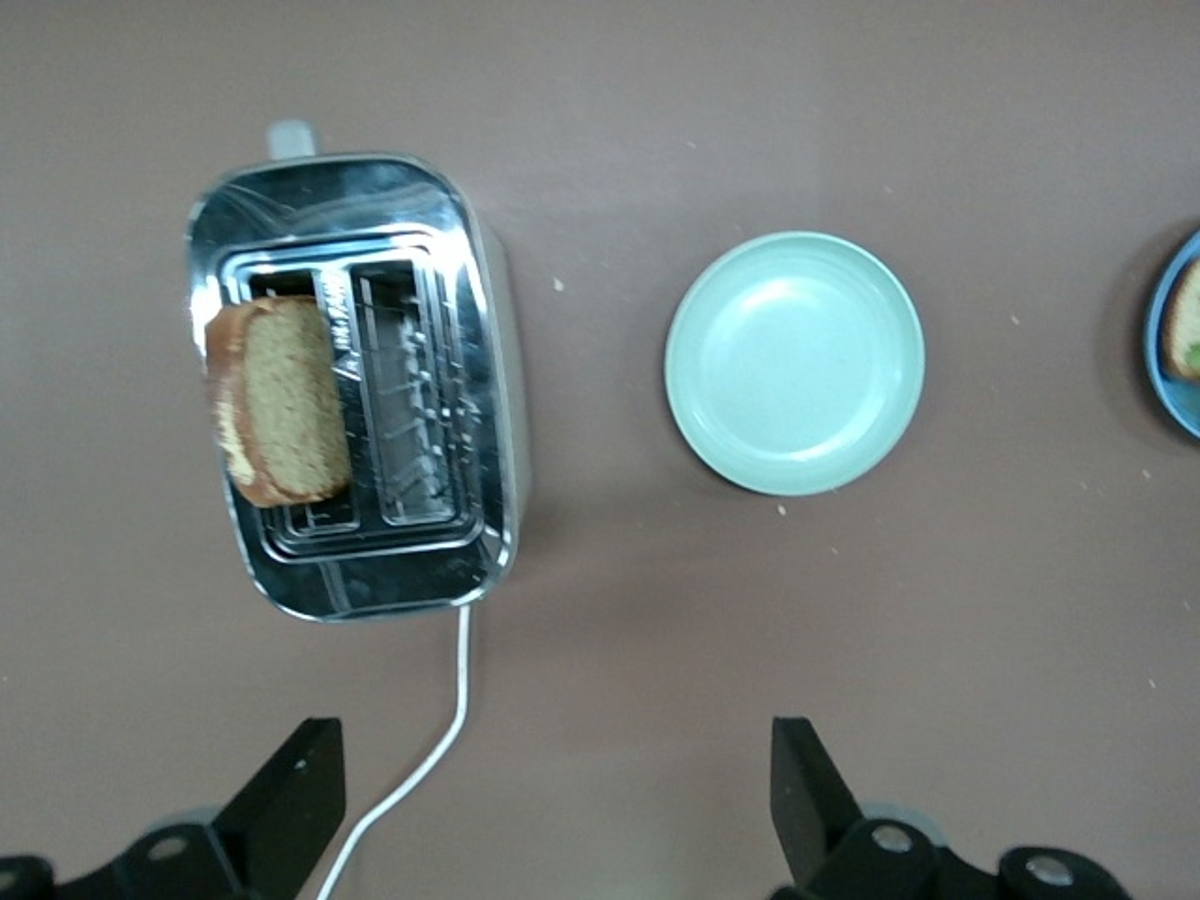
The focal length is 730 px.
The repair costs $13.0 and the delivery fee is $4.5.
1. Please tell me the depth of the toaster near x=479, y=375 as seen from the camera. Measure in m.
0.385 metres.
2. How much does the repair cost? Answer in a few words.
$13.0
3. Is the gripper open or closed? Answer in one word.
Open
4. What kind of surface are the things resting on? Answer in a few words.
A plain brownish-grey surface
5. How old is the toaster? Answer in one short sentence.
I can't tell how old the toaster is from a photo.
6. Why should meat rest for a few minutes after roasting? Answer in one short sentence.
Resting helps the meat keep its juices when it is cut.
